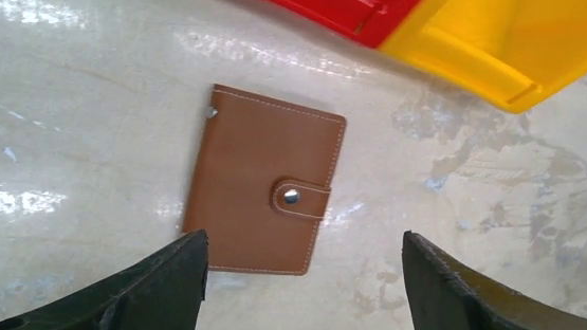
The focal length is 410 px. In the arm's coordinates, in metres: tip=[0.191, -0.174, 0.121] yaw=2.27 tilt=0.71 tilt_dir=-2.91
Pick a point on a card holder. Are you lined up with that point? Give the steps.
Card holder: pixel (269, 150)
Where the gripper would land if it went straight down: (248, 181)
Error right in the image ≈ 0.013 m
Error up in the image ≈ 0.017 m
Image right, in the arm's axes = (cos(yaw), sin(yaw)) = (cos(2.27), sin(2.27)) = (-0.644, 0.765)
Image up, in the arm's axes = (-sin(yaw), cos(yaw)) = (-0.765, -0.644)
Move = error right * image right + error up * image up = 0.013 * (-0.644, 0.765) + 0.017 * (-0.765, -0.644) = (-0.021, -0.001) m
New position = tip + move = (0.191, -0.174) + (-0.021, -0.001) = (0.170, -0.175) m
Length of the move = sqrt((-0.021)^2 + (-0.001)^2) = 0.021 m
Lined up (within 0.02 m)? 0.021 >= 0.02, so no
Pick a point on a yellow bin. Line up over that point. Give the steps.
Yellow bin: pixel (517, 20)
Where the gripper would land if it went straight down: (248, 181)
Error right in the image ≈ 0.193 m
Error up in the image ≈ 0.099 m
Image right, in the arm's axes = (cos(yaw), sin(yaw)) = (cos(2.27), sin(2.27)) = (-0.644, 0.765)
Image up, in the arm's axes = (-sin(yaw), cos(yaw)) = (-0.765, -0.644)
Move = error right * image right + error up * image up = 0.193 * (-0.644, 0.765) + 0.099 * (-0.765, -0.644) = (-0.200, 0.084) m
New position = tip + move = (0.191, -0.174) + (-0.200, 0.084) = (-0.009, -0.090) m
Length of the move = sqrt((-0.200)^2 + 0.084^2) = 0.217 m
Lined up before the move (within 0.02 m)? 0.217 >= 0.02, so no
